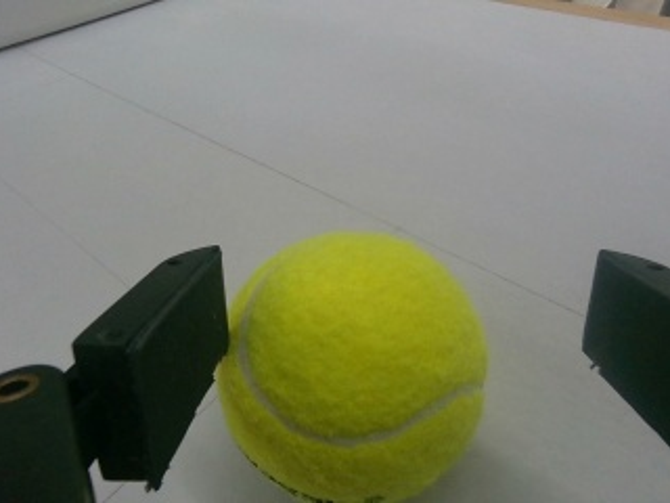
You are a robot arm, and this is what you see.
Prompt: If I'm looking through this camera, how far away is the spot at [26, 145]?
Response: I'd estimate 11in.

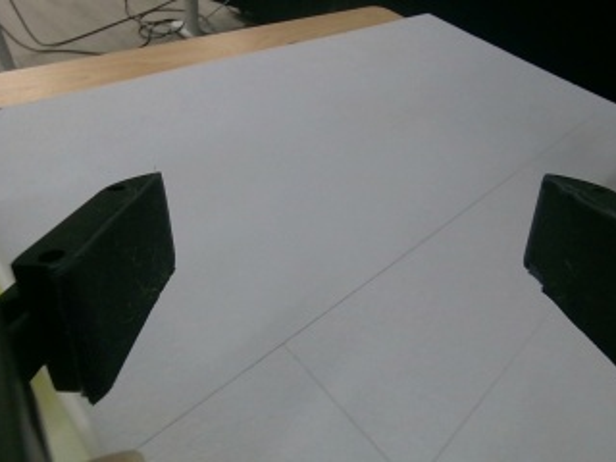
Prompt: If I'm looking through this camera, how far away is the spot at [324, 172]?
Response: I'd estimate 13in.

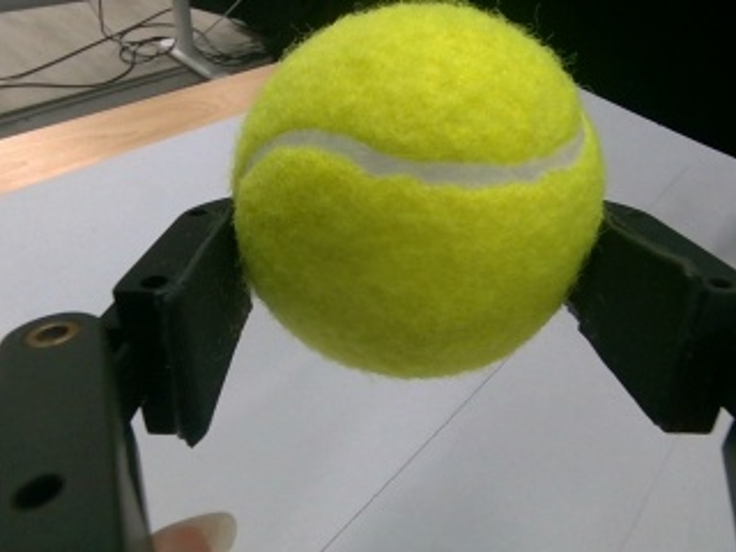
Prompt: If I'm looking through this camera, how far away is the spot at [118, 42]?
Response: I'd estimate 77in.

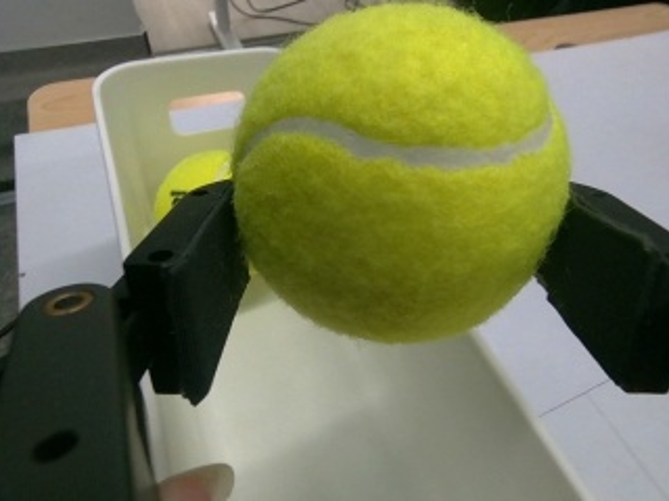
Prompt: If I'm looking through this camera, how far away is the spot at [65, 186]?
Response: I'd estimate 11in.

